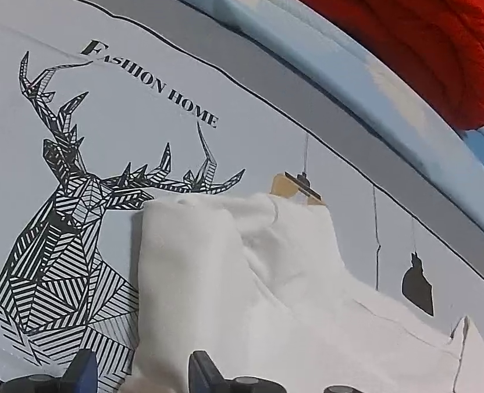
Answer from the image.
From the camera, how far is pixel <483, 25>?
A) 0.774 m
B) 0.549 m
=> B)
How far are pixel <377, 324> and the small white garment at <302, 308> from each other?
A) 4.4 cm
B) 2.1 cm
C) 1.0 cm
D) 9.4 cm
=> D)
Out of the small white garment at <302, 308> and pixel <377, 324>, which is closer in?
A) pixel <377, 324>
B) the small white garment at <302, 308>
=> B)
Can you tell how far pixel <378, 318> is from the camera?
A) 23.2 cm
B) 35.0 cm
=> B)
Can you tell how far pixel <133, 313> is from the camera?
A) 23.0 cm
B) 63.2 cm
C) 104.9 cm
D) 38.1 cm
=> A)
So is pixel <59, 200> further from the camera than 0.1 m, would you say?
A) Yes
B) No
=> A)
